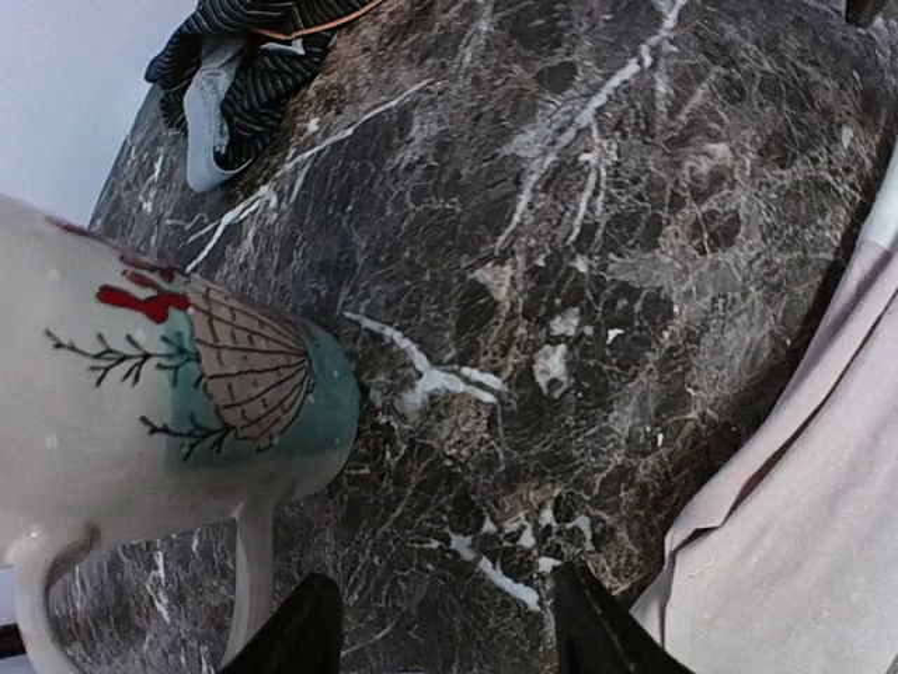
> What is the distance that the fingertips are from the mug at (170, 406)?
Options: 10 cm | 7 cm
7 cm
> How far is the striped cloth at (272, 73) displaced sideways from the gripper fingers?
Options: 9 cm left | 9 cm right
9 cm left
> Am I supposed to move up or down in my camera frame to point at the striped cloth?
Options: down | up
up
